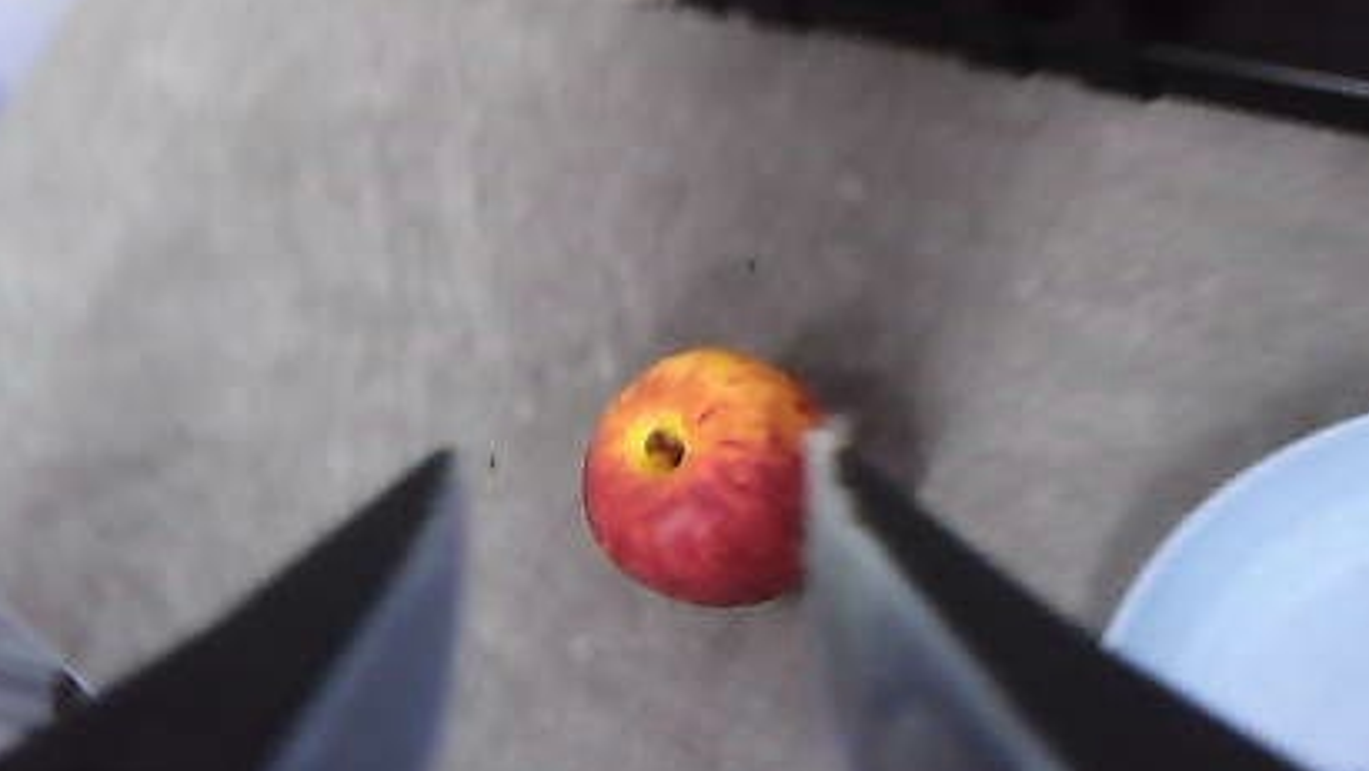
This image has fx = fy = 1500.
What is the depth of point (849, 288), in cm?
50.1
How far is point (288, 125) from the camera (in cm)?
72.5
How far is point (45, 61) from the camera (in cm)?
90.0
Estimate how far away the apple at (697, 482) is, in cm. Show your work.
Physical size: about 7.2 cm
Endpoints: (681, 598), (717, 347)
Size in pixels = sqrt((717 - 681)^2 + (598 - 347)^2) = 254 px
Distance = focal length * physical size / size in pixels = 1500 * 7.2 / 254 = 42.5 cm
